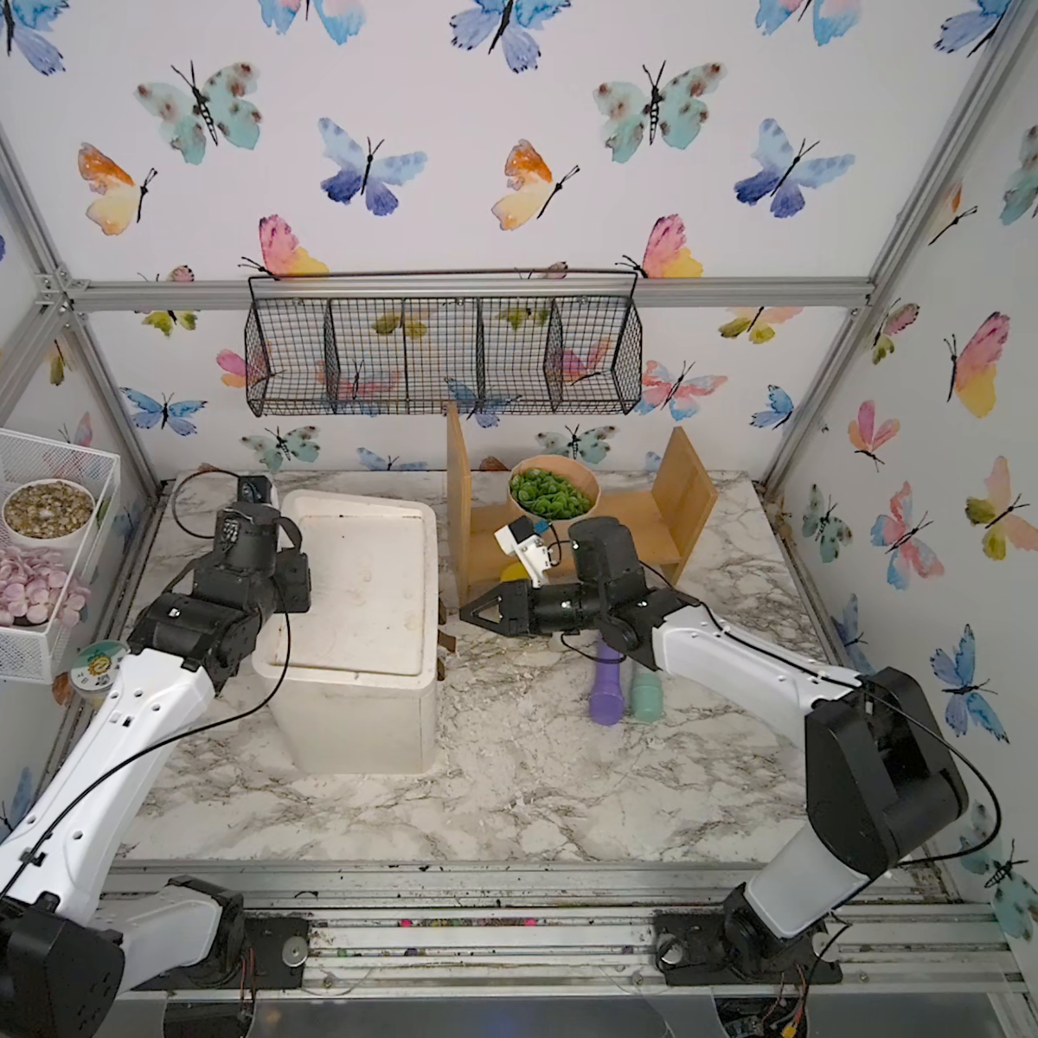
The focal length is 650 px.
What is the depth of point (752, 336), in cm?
104.2
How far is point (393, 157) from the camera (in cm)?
84.3
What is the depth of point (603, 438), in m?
1.226
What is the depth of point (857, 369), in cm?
102.5
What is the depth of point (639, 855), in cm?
82.5
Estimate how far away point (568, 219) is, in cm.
90.4
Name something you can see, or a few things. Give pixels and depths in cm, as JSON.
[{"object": "white bowl of nuts", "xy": [43, 512], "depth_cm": 73.6}, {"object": "pink petal pile", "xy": [10, 584], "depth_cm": 63.6}]
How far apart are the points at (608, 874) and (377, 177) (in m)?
0.952
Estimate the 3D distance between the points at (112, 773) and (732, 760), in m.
0.798
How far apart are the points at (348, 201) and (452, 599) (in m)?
0.603
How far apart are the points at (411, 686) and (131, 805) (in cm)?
31.0
